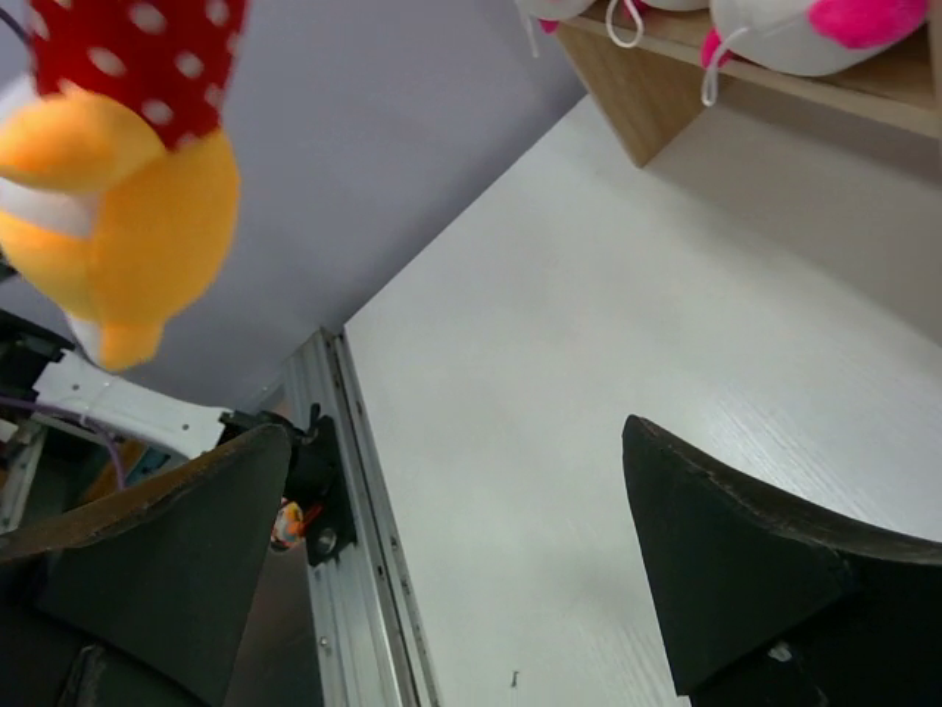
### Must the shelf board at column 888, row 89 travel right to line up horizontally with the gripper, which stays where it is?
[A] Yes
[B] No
B

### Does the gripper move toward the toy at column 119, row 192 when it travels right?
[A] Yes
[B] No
B

